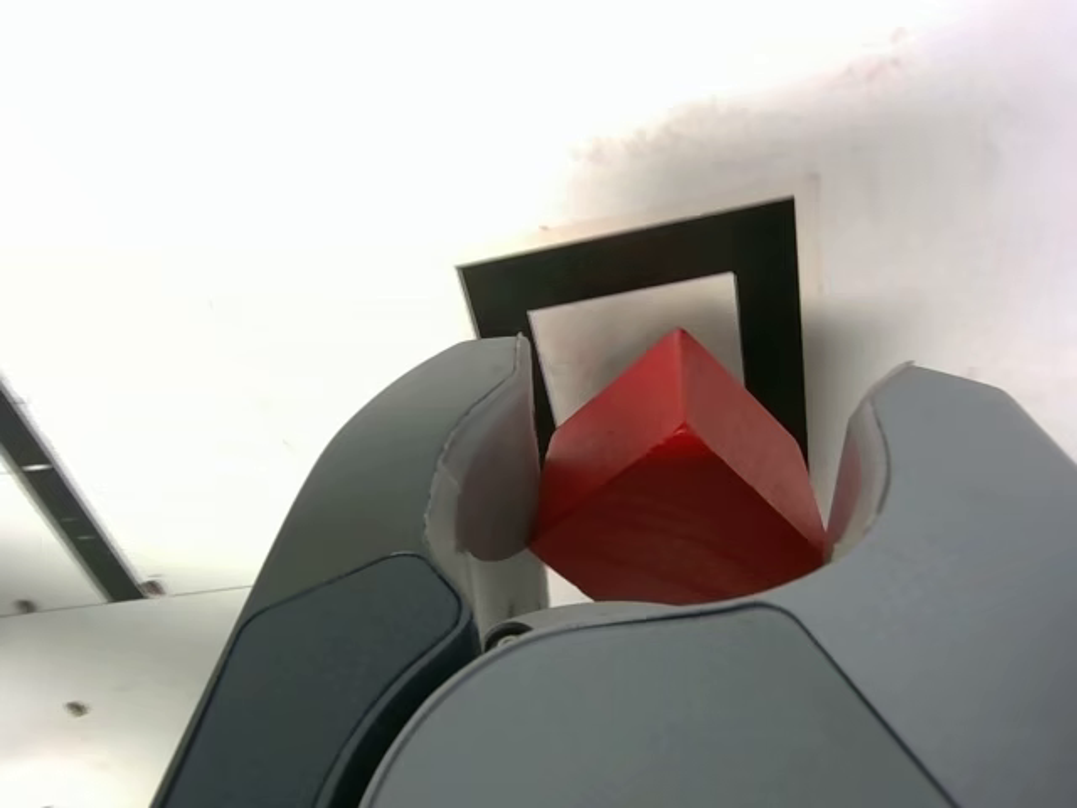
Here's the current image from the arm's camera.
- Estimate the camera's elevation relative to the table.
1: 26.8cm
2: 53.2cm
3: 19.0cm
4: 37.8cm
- 3: 19.0cm
